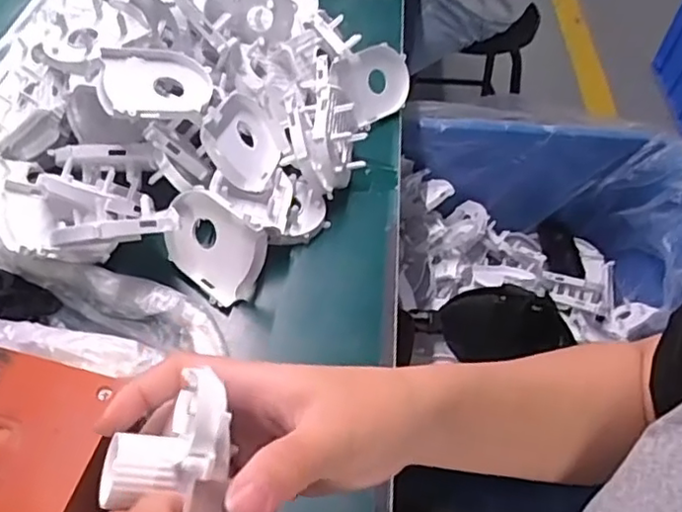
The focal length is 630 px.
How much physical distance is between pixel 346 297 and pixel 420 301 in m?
0.321

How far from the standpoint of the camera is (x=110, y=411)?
0.254 m

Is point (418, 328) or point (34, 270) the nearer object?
point (34, 270)

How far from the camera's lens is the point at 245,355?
442mm

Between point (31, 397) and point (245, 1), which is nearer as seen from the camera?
point (31, 397)

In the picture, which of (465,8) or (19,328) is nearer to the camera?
(19,328)

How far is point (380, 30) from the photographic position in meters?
0.789

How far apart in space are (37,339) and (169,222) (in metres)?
0.114

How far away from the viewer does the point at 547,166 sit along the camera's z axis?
895mm

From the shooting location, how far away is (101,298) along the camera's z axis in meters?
0.437

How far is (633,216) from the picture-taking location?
0.876 m

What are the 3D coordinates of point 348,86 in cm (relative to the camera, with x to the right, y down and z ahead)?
(0.7, -15.9, 58.8)

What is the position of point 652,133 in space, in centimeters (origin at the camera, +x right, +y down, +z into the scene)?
(42.3, -16.6, 85.8)

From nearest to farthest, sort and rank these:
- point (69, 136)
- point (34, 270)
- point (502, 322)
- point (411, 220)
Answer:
point (34, 270) < point (69, 136) < point (502, 322) < point (411, 220)

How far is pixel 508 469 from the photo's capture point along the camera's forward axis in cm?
34.3

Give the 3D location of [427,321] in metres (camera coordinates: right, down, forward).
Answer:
(0.105, 0.079, 0.764)

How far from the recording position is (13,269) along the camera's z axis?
43.2cm

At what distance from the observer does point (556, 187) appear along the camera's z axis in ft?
3.014

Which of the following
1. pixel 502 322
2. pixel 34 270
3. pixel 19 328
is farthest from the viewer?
pixel 502 322

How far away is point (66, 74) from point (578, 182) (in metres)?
0.702

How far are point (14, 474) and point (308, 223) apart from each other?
0.274 meters

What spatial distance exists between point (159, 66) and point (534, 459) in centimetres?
38.5

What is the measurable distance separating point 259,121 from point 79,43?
5.97 inches
